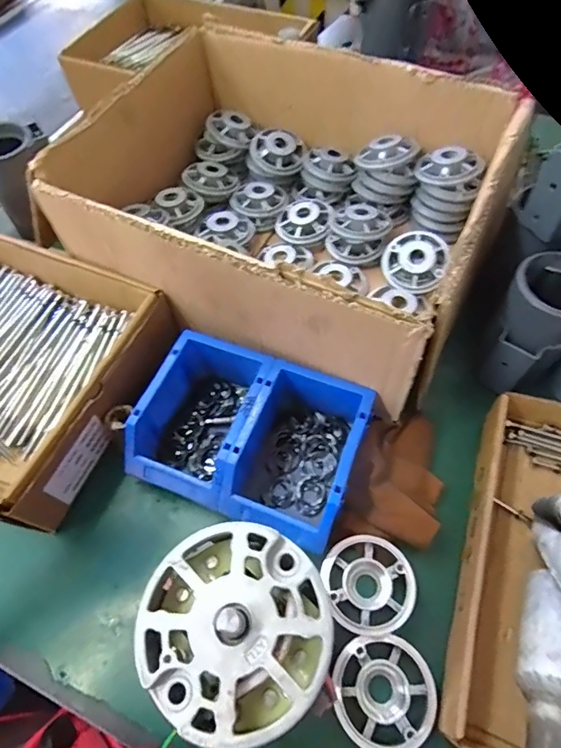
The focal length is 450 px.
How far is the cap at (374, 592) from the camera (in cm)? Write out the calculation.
Edge pixels: (369, 535), (369, 636)
True span ≈ 9.0 cm
Span in pixels = 636 - 535 = 101 px
Distance from the camera = focal length × true span / span in pixels = 450 × 9.0 / 101 = 40.1 cm
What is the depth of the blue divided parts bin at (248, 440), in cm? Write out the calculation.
Edge pixels: (134, 407), (347, 484)
True span ≈ 23.2 cm
Span in pixels = √((347 - 134)² + (484 - 407)²) = 226 px
Distance from the camera = focal length × true span / span in pixels = 450 × 23.2 / 226 = 46.2 cm
